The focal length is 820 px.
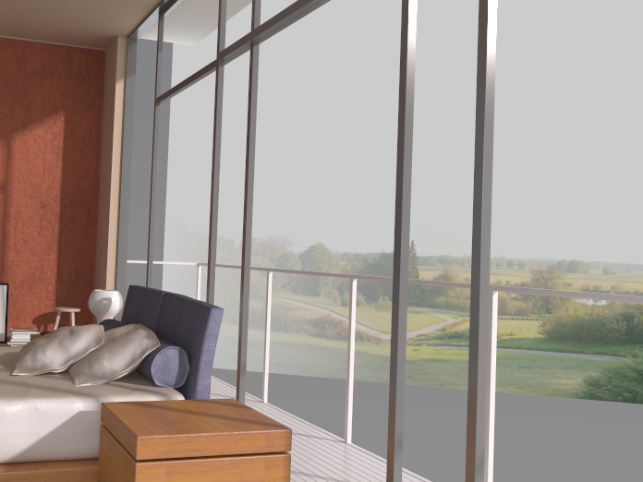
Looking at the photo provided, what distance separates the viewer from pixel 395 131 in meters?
23.9

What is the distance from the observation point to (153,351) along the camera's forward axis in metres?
3.71

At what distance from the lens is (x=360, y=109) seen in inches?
952

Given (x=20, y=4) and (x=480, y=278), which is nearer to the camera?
(x=480, y=278)

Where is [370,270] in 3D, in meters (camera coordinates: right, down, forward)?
(1.42, 0.84, 23.97)

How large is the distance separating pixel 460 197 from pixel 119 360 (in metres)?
20.4

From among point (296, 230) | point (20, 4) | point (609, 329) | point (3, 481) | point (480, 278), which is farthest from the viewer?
point (296, 230)

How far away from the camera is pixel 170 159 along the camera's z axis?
2559 centimetres

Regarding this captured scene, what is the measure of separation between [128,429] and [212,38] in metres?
23.8

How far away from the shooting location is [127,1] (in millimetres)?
6392

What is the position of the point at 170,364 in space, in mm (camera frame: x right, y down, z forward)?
(-679, 555, 3662)

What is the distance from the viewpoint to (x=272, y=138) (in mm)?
24806

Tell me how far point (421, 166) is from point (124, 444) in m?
21.4

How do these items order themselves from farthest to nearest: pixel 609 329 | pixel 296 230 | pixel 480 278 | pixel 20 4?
pixel 296 230, pixel 609 329, pixel 20 4, pixel 480 278

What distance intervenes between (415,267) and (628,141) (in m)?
6.61

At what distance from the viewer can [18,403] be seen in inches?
126

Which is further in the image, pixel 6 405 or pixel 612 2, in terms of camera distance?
pixel 612 2

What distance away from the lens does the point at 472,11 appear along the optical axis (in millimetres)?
23499

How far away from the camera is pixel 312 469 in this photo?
169 inches

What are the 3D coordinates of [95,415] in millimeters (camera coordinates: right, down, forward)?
(-928, 716, 3333)

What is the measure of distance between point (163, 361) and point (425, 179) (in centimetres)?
2050

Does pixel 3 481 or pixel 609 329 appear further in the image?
pixel 609 329

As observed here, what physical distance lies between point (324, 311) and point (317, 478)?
20.2 meters
